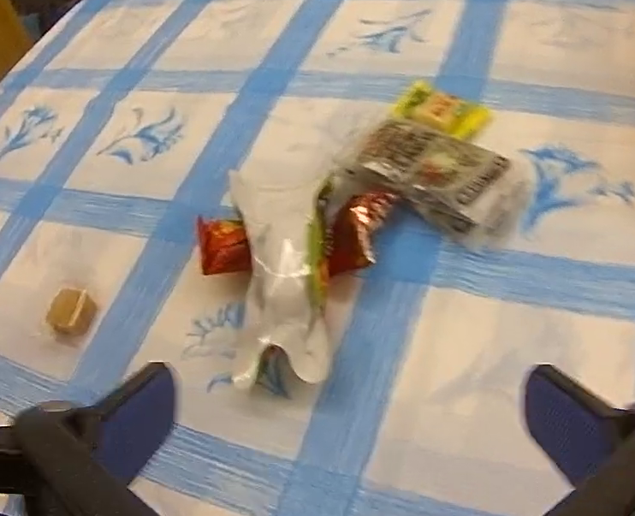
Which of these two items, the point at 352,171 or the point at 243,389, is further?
the point at 352,171

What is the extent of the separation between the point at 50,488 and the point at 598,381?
0.207 meters

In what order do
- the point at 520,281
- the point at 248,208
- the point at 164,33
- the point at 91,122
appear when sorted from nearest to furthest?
the point at 520,281
the point at 248,208
the point at 91,122
the point at 164,33

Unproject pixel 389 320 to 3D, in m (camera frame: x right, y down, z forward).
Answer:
(0.030, 0.026, 0.263)

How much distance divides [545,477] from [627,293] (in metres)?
0.086

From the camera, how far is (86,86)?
44.0 cm

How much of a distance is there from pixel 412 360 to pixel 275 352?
5.7 centimetres

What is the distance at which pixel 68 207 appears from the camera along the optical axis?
1.182 feet

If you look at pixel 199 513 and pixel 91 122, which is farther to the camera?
pixel 91 122

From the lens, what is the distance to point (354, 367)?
25.4 cm

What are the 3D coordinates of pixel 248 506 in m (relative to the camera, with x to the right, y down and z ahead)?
(-0.027, 0.094, 0.230)

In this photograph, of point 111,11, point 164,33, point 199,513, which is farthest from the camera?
point 111,11

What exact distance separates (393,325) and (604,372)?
3.46 inches

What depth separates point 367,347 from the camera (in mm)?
259

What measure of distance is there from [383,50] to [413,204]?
0.454ft

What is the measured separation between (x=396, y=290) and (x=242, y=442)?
0.091 m

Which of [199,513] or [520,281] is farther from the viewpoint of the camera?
[520,281]

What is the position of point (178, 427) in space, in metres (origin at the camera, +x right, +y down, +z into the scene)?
(-0.058, 0.071, 0.257)

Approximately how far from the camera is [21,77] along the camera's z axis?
0.484 metres

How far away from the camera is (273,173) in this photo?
1.096ft

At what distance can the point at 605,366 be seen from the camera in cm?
22.6

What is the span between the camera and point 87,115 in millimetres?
417

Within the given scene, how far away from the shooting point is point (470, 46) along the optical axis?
360 millimetres
